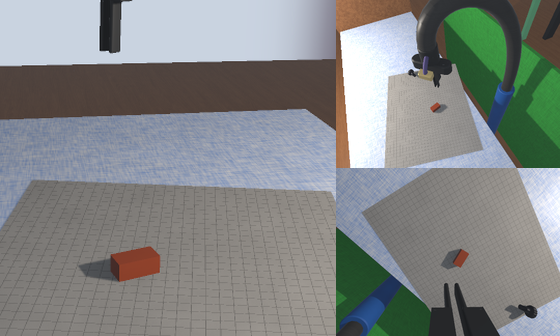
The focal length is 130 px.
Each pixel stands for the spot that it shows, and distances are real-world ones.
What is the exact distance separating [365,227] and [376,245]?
0.056 meters

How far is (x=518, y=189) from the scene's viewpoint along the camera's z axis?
356 millimetres

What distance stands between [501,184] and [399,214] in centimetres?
30.2

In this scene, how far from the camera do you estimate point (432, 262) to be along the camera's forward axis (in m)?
0.384

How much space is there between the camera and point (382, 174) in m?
0.333

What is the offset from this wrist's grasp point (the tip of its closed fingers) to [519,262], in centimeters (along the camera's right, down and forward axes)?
(22.2, -1.1, 24.8)

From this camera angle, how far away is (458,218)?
36.3cm

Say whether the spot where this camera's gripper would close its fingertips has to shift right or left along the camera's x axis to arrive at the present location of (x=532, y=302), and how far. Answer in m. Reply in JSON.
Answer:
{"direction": "right", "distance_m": 0.286}

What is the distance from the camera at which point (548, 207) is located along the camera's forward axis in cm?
37.1

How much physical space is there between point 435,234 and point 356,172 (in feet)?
0.855

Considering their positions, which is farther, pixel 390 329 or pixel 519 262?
pixel 390 329

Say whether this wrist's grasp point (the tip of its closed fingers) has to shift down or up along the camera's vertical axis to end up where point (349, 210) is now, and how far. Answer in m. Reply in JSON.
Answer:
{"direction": "up", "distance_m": 0.158}

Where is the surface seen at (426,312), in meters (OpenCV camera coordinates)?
(-0.165, 0.466, 0.955)

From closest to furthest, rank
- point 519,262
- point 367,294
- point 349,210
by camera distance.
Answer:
point 349,210 → point 519,262 → point 367,294

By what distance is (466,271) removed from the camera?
39.4cm

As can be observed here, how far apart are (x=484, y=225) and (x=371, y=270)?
801mm

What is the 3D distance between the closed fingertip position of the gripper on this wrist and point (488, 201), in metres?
0.303

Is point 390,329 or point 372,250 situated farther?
point 390,329

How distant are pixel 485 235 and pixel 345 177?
1.357 feet

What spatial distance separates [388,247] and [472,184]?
0.982ft

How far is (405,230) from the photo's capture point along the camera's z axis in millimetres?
362

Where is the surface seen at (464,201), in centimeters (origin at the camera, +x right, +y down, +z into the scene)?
(4.7, -14.2, 35.5)

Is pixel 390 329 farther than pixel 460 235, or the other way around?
pixel 390 329

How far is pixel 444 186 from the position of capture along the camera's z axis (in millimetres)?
345

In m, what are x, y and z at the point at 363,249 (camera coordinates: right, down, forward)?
(-0.247, -0.007, 0.367)

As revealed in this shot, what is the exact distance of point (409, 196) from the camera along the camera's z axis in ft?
1.134

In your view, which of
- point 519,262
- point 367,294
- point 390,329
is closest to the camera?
point 519,262
